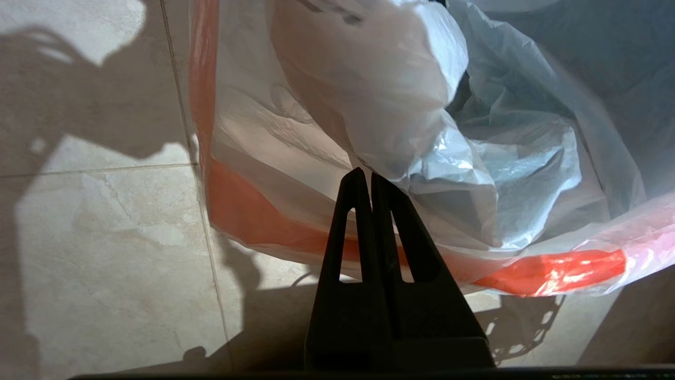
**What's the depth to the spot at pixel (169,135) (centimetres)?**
35.3

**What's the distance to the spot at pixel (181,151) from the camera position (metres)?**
0.364

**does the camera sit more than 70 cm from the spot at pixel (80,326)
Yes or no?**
No

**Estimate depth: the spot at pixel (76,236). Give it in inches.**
15.1

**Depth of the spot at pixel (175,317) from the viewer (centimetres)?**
47.2

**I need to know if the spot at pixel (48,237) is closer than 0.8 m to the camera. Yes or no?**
Yes

